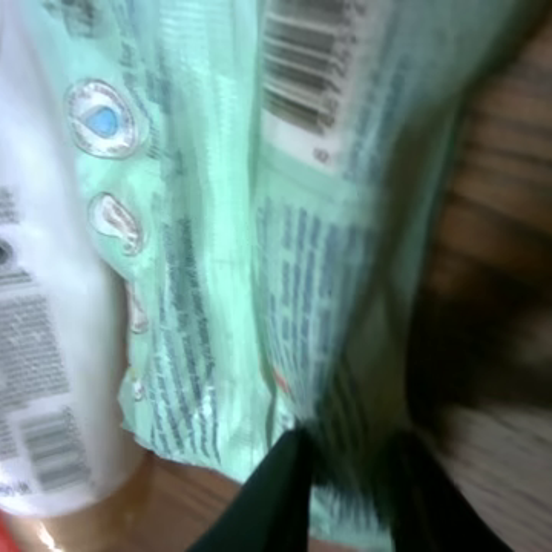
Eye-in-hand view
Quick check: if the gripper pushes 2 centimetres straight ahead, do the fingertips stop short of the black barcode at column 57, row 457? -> Yes
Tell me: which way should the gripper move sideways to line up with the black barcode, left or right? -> Left
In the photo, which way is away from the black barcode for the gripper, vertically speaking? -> Up
